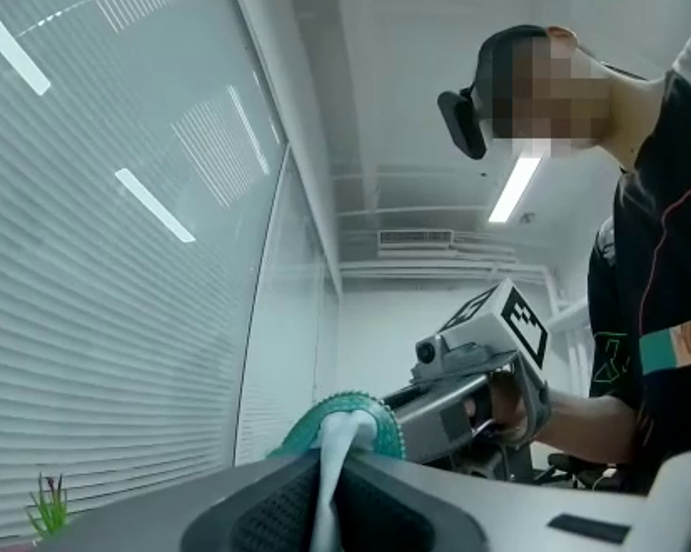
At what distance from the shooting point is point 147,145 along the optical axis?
43.3 cm

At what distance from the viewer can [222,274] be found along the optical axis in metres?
0.711

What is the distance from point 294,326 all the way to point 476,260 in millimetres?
2759

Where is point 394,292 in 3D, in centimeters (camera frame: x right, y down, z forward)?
(68.3, 22.3, 348.4)

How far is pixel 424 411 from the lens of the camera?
118mm

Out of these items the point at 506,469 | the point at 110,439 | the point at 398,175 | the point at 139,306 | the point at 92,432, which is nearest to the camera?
the point at 506,469

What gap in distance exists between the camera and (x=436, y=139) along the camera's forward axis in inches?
89.92

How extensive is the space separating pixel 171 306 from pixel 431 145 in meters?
2.580

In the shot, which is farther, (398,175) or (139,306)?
(398,175)

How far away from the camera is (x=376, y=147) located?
7.803ft

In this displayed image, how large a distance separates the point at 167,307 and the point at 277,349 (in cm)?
66.1

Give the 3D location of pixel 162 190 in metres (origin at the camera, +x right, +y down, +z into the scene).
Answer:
(-0.404, -0.208, 0.484)

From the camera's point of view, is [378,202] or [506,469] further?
[378,202]

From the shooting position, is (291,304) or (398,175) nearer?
(291,304)

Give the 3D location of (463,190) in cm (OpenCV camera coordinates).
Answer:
(130.3, -96.5, 271.3)

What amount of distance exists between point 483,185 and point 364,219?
54.84 inches

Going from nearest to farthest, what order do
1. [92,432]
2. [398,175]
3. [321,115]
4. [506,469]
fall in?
1. [506,469]
2. [92,432]
3. [321,115]
4. [398,175]

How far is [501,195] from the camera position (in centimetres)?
214.6

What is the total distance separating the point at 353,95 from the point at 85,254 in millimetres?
2317

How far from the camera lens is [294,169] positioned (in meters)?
1.490

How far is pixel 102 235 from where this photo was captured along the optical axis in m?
0.331

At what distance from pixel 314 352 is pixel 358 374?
1243 millimetres

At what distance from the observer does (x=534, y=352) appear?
150 mm
